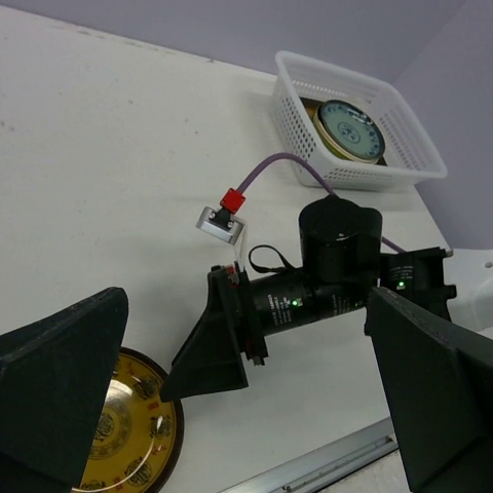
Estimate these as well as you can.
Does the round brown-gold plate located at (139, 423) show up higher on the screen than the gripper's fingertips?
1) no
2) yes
1

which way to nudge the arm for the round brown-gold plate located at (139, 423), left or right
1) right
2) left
2

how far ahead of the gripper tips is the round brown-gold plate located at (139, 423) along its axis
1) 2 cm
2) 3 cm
2

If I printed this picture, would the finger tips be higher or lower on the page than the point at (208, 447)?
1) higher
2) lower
1

